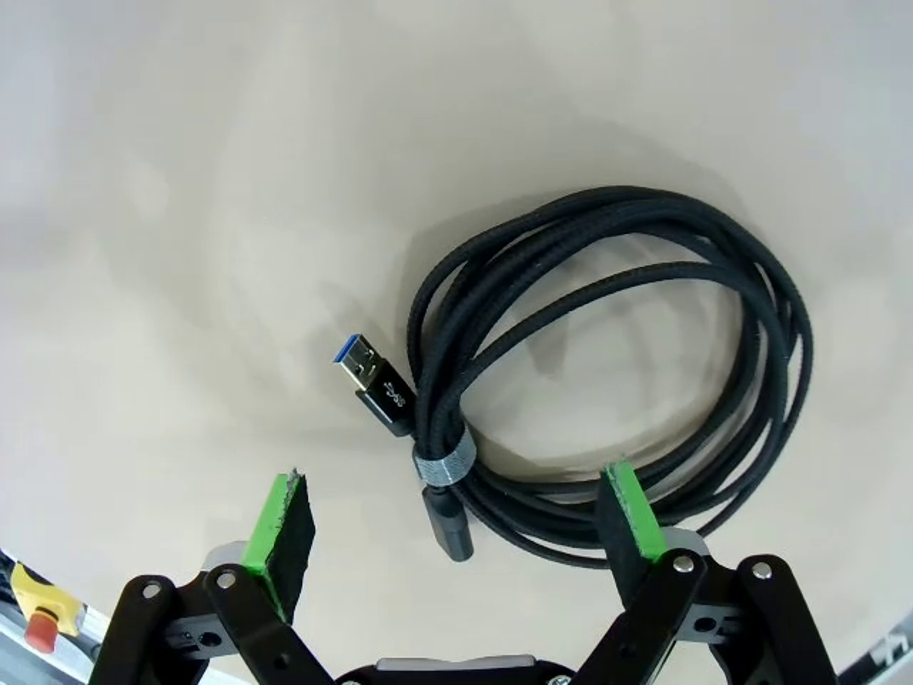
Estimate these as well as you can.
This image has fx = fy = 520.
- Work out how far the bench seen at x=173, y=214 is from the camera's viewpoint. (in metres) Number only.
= 0.137
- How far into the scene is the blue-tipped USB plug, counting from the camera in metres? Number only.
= 0.146
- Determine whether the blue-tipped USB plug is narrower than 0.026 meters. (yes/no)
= yes
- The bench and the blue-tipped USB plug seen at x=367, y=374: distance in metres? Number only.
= 0.077
